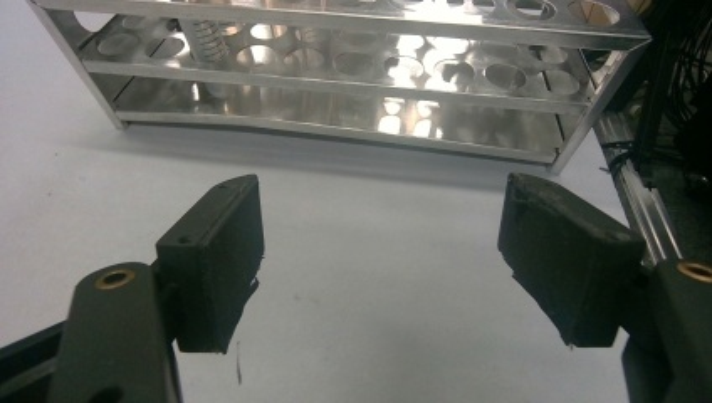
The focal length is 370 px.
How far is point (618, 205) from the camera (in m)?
0.175
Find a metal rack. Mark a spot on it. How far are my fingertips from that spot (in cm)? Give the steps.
Where the fingertips would meet: at (384, 229), depth: about 11.2 cm
Metal rack: at (465, 76), depth: about 15.2 cm
Forward = object depth - fingertip depth = 15.2 - 11.2 = 4.0 cm
Right of the fingertips: about 3.8 cm
Down from the fingertips: about -6.1 cm
Total distance = sqrt(forward^2 + right^2 + down^2) = sqrt(4.0^2 + 3.8^2 + (-6.1)^2) = 8.2 cm
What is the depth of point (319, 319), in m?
0.141
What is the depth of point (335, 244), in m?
0.161
